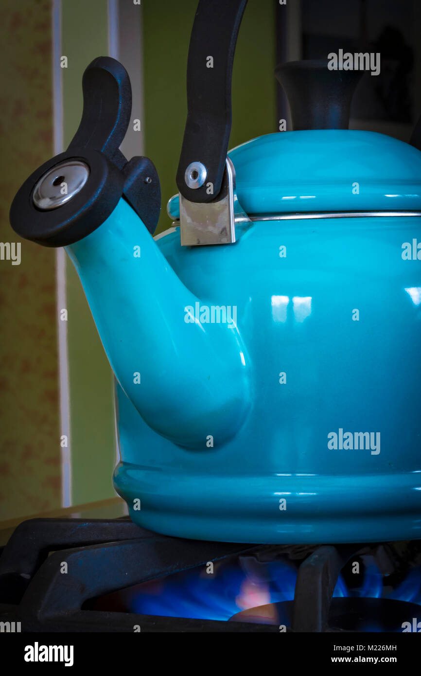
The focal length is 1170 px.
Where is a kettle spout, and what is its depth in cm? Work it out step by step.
Location: (161, 336)
Endpoints: (98, 229), (223, 440)
Span in the image = √((223 − 98)² + (440 − 229)²) = 245 px
Real span ≈ 10.4 cm
Depth = focal length × real span / span in the image = 1170 × 10.4 / 245 = 49.7 cm
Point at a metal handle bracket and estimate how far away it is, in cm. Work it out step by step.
Location: (214, 216)
Endpoints: (184, 246), (236, 192)
Span in the image = √((236 − 184)² + (246 − 192)²) = 75 px
Real span ≈ 3.2 cm
Depth = focal length × real span / span in the image = 1170 × 3.2 / 75 = 49.9 cm
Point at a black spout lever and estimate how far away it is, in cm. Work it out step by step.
Location: (88, 169)
Endpoints: (52, 246), (126, 72)
Span in the image = √((126 − 52)² + (246 − 72)²) = 189 px
Real span ≈ 7.8 cm
Depth = focal length × real span / span in the image = 1170 × 7.8 / 189 = 48.3 cm
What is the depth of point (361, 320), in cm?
49.7
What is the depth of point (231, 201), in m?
0.51
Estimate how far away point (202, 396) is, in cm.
49.5
